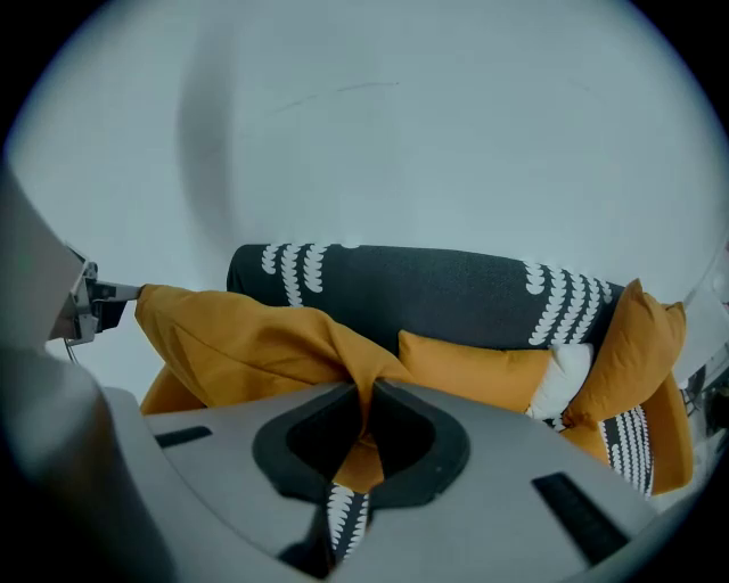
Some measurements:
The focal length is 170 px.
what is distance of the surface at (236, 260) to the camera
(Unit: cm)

About 43.9 centimeters.

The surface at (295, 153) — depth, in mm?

About 265 millimeters.

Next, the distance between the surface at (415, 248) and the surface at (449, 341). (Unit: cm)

About 20.5 centimeters.

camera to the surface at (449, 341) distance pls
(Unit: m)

About 0.332 meters.

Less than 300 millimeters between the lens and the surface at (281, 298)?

No.

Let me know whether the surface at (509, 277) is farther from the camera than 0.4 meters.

No.

